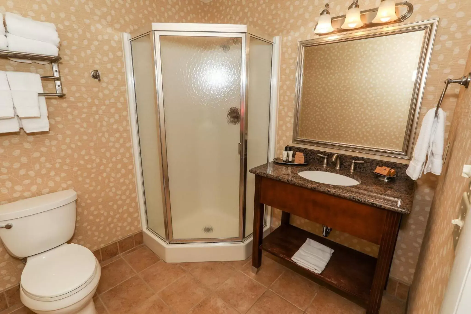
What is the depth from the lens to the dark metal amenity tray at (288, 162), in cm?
180.3
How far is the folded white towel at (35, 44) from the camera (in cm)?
134.6
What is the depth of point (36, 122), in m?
1.478
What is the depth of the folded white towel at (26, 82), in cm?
138.5
